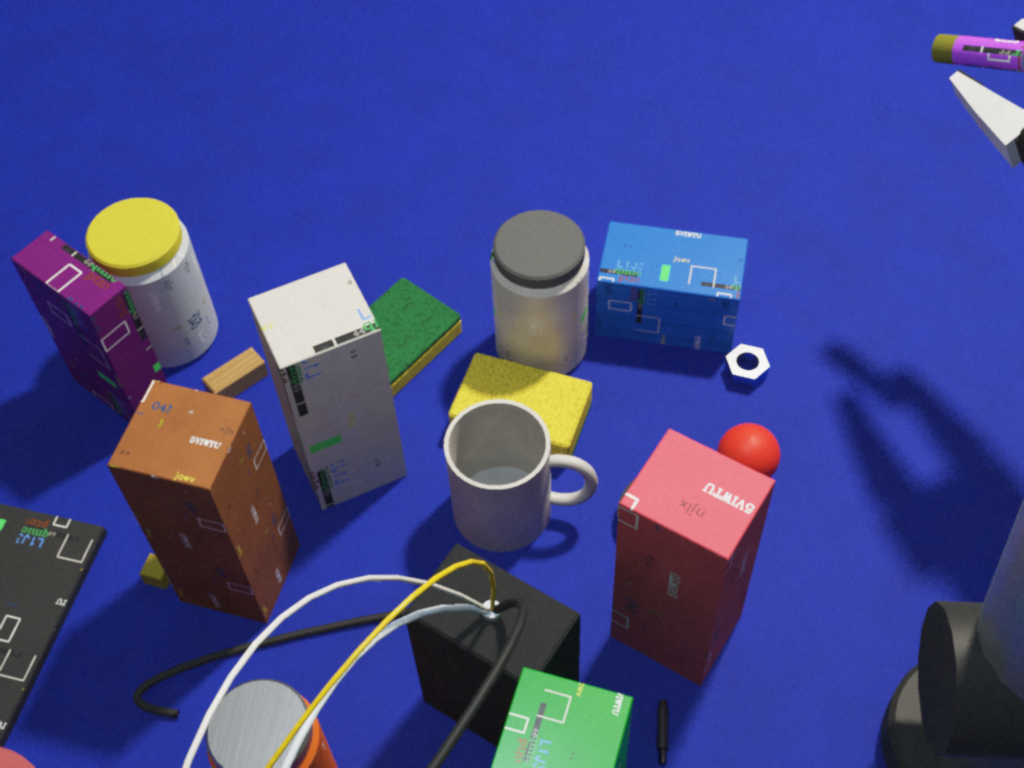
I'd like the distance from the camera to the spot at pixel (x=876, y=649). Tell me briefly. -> Roughly 99.6 centimetres.
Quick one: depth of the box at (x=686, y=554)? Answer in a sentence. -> Its depth is about 84.3 centimetres.
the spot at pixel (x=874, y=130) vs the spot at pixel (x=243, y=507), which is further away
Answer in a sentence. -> The spot at pixel (x=874, y=130) is more distant.
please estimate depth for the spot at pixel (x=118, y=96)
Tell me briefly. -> Depth: 136.9 centimetres.
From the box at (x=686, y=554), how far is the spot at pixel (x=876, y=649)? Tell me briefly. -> Roughly 24.1 centimetres.
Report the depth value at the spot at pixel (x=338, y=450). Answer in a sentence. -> The spot at pixel (x=338, y=450) sits about 102.4 centimetres away.
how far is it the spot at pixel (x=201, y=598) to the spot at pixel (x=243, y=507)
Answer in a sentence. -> It comes to 13.5 centimetres.
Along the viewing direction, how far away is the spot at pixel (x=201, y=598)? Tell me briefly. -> About 101.9 centimetres.
